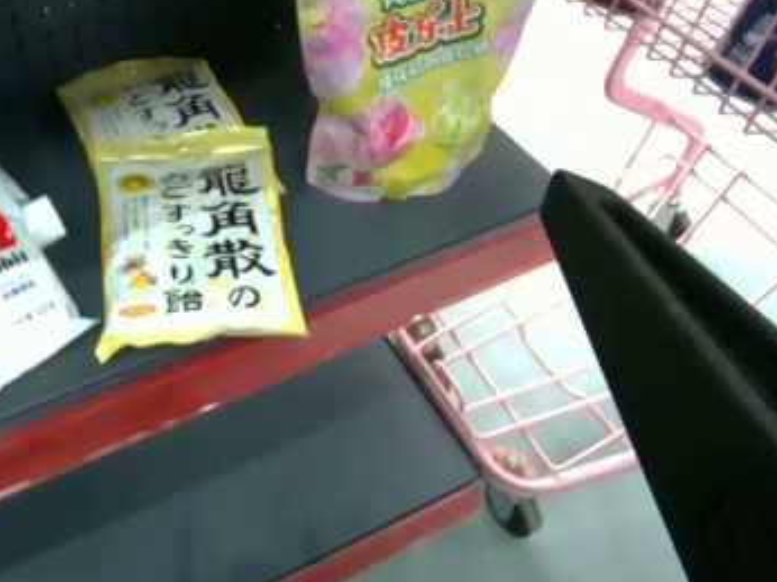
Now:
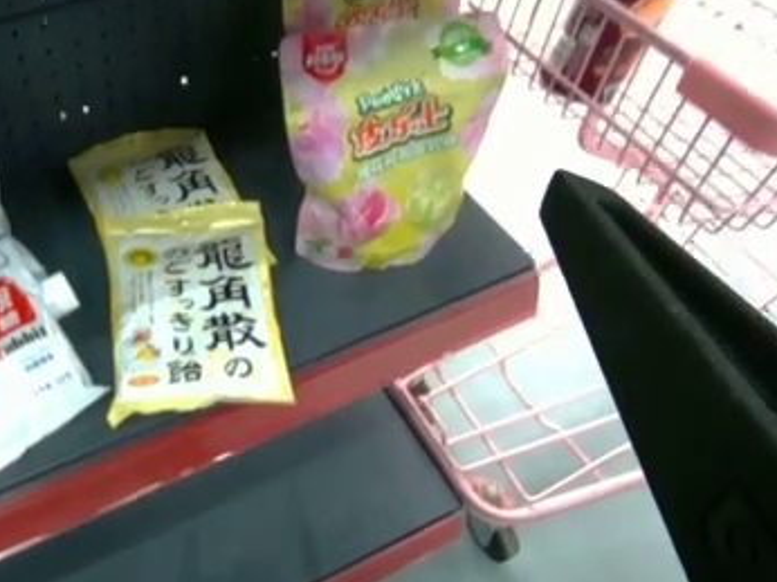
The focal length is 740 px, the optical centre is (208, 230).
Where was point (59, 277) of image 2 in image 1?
[43, 201]
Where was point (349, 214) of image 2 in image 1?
[367, 131]
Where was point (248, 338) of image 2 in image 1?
[254, 265]
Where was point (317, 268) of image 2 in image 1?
[331, 197]
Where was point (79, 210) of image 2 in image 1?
[68, 138]
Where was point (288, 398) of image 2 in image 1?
[301, 330]
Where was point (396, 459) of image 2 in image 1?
[411, 426]
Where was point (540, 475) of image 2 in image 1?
[565, 442]
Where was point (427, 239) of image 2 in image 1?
[453, 166]
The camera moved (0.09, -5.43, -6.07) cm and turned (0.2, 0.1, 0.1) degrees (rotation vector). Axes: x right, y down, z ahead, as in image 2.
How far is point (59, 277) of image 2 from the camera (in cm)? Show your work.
In image 1: (43, 201)
Lens distortion: small
With the camera's turn undone = (43, 201) rotated by (-0.2, -0.1, -0.1) degrees = (42, 204)
Disparity in y = 204 - 277 = -73 px
Pixels from centre = 204 - 230 = -26 px
Depth = (focal length * move down - pixels from centre * move ahead) / disparity = (740 * (-5.43) - (-26) * (-6.07)) / (-73) = (-4018.2 - 157.82) / (-73) = -4176.02 / (-73) = 57.2 cm
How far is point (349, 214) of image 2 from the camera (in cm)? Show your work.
In image 1: (367, 131)
Lens distortion: small
With the camera's turn undone = (367, 131) rotated by (-0.2, -0.1, -0.1) degrees = (365, 133)
Disparity in y = 133 - 214 = -81 px
Pixels from centre = 133 - 230 = -97 px
Depth = (focal length * move down - pixels from centre * move ahead) / disparity = (740 * (-5.43) - (-97) * (-6.07)) / (-81) = (-4018.2 - 588.79) / (-81) = -4606.99 / (-81) = 56.9 cm
